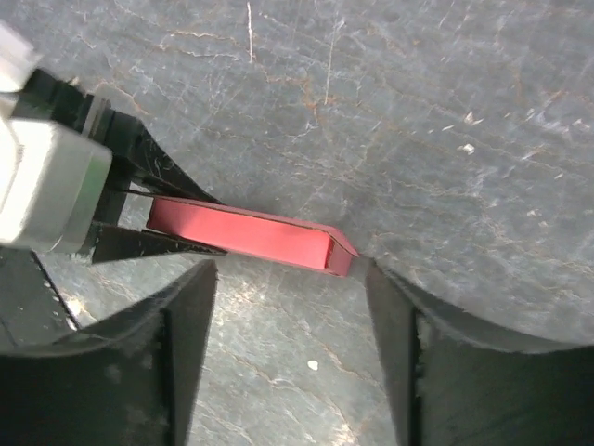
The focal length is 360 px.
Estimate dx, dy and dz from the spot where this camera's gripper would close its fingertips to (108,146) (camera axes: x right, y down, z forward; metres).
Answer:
(-0.089, -0.056, 0.027)

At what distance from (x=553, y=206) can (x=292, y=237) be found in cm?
18.8

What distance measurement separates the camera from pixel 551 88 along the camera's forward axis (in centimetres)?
26.8

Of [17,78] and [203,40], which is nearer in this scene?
[17,78]

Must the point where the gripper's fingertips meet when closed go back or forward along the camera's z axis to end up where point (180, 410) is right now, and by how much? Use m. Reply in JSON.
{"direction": "back", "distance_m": 0.048}

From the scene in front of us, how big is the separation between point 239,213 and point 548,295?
214 mm

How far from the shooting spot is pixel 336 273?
0.241 metres

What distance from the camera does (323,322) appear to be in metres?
0.279

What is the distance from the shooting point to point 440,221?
0.271 metres

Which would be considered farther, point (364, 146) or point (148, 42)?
point (148, 42)

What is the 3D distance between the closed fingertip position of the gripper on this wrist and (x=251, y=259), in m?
0.159

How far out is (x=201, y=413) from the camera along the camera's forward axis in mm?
291

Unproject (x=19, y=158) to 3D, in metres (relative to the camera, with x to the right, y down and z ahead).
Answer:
(-0.085, -0.020, 0.110)

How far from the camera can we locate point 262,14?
351 mm

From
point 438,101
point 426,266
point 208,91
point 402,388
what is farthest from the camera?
point 208,91

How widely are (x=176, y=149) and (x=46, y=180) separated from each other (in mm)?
242

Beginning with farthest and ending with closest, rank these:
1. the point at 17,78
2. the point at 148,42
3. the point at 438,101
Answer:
the point at 148,42 > the point at 438,101 > the point at 17,78

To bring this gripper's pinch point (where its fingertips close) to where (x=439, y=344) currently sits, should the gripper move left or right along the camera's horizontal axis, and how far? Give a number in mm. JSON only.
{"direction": "right", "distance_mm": 33}

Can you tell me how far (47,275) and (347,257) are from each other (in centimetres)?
30.2

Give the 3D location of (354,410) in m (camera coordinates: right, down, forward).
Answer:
(0.043, 0.135, 0.262)

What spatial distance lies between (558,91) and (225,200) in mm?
274

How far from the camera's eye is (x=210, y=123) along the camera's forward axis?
34.2cm

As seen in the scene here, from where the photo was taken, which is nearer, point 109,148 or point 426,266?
point 109,148

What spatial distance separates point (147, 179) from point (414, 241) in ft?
0.626

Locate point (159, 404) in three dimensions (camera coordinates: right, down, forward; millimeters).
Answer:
(-33, 43, 86)

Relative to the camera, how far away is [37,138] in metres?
0.113

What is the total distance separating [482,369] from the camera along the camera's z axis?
0.059 m
